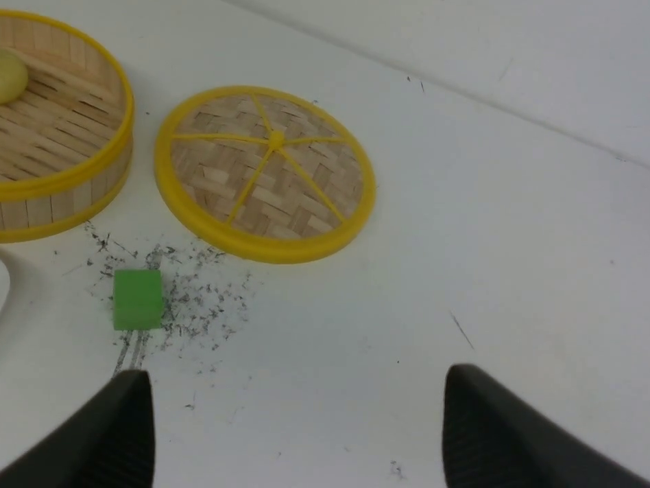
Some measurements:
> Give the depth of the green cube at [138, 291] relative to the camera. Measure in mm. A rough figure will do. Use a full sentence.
The photo places the green cube at [138, 291] at a depth of 467 millimetres.
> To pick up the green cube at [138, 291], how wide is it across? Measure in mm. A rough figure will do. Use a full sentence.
The width of the green cube at [138, 291] is 36 millimetres.
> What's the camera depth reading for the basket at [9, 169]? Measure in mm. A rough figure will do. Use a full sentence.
The z-distance from the camera to the basket at [9, 169] is 511 millimetres.
